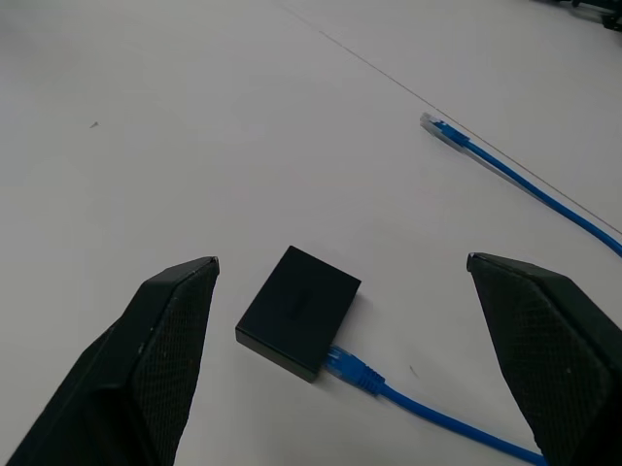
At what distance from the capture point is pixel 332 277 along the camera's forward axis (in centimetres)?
18.7

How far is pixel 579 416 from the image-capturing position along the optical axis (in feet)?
0.20

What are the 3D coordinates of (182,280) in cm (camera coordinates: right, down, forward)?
(-2.6, 1.0, 7.9)

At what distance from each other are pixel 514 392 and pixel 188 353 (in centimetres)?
6.9

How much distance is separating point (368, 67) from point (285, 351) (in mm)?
279

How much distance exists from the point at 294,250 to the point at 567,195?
0.738 ft

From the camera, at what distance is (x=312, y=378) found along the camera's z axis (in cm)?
16.7

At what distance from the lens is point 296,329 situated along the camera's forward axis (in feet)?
0.56

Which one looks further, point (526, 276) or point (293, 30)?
point (293, 30)

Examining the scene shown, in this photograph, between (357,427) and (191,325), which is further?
(357,427)

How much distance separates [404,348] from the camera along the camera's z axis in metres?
0.19

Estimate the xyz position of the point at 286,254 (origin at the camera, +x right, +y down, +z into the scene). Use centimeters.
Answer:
(-1.1, 1.1, 19.1)

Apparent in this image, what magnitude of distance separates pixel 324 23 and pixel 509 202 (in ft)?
0.82

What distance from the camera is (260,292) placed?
0.18m

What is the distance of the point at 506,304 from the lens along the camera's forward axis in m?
0.08

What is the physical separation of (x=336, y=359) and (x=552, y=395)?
0.12 m

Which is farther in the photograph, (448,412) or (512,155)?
(512,155)

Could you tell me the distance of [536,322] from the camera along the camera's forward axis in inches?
2.88

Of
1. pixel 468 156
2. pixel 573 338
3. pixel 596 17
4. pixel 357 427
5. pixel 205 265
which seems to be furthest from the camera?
pixel 596 17

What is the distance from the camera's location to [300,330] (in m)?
0.17

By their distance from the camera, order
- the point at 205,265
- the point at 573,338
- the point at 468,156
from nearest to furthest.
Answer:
the point at 573,338 < the point at 205,265 < the point at 468,156

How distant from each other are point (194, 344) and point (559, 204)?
0.926 ft

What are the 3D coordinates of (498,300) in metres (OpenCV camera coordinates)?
(0.043, 0.016, 0.088)
